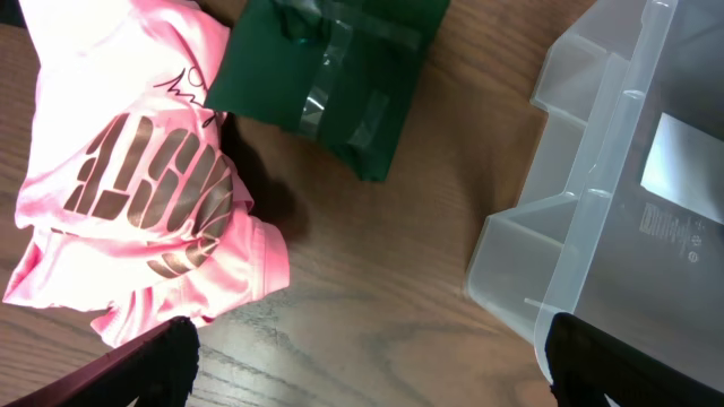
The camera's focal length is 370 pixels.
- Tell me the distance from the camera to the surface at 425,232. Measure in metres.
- 0.286 m
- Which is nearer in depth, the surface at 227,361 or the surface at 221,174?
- the surface at 221,174
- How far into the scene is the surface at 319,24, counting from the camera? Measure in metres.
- 0.239 m
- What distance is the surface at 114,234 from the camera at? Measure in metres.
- 0.206 m
